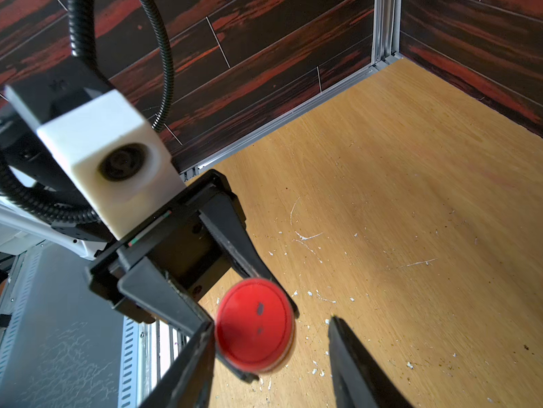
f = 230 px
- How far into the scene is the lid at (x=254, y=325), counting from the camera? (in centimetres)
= 9.4
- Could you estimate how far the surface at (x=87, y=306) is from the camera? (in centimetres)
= 56.1
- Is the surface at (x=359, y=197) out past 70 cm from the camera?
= no
